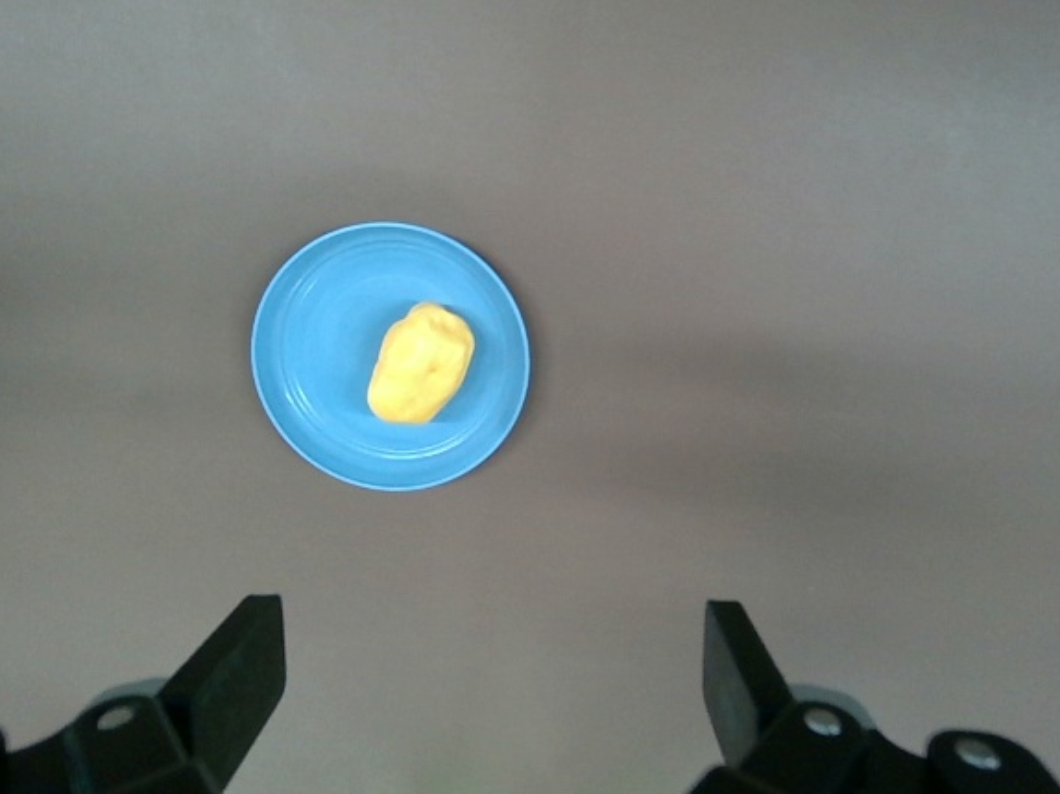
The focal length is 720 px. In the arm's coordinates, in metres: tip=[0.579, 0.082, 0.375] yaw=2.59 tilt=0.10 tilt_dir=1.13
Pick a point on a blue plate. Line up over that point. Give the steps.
Blue plate: pixel (335, 296)
Going straight down, the gripper lands at: (521, 331)
Gap right in the picture ≈ -0.134 m
Gap up in the picture ≈ 0.025 m
Picture right, in the arm's axes = (cos(yaw), sin(yaw)) = (cos(2.59), sin(2.59)) = (-0.852, 0.524)
Picture up, in the arm's axes = (-sin(yaw), cos(yaw)) = (-0.524, -0.852)
Move = gap right × picture right + gap up × picture up = -0.134 × (-0.852, 0.524) + 0.025 × (-0.524, -0.852) = (0.101, -0.092) m
New position = tip + move = (0.579, 0.082) + (0.101, -0.092) = (0.680, -0.010) m
Distance to move = √(0.101² + (-0.092)²) = 0.137 m
Lined up to begin with (within 0.02 m)? 0.137 ≥ 0.02, so no
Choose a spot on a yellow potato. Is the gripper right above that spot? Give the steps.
Yellow potato: pixel (425, 351)
Going straight down, the gripper lands at: (521, 331)
Gap right in the picture ≈ -0.064 m
Gap up in the picture ≈ -0.007 m
Picture right, in the arm's axes = (cos(yaw), sin(yaw)) = (cos(2.59), sin(2.59)) = (-0.852, 0.524)
Picture up, in the arm's axes = (-sin(yaw), cos(yaw)) = (-0.524, -0.852)
Move = gap right × picture right + gap up × picture up = -0.064 × (-0.852, 0.524) + (-0.007) × (-0.524, -0.852) = (0.058, -0.028) m
New position = tip + move = (0.579, 0.082) + (0.058, -0.028) = (0.637, 0.054) m
Distance to move = √(0.058² + (-0.028)²) = 0.064 m
Lined up (within 0.02 m)? 0.064 ≥ 0.02, so no
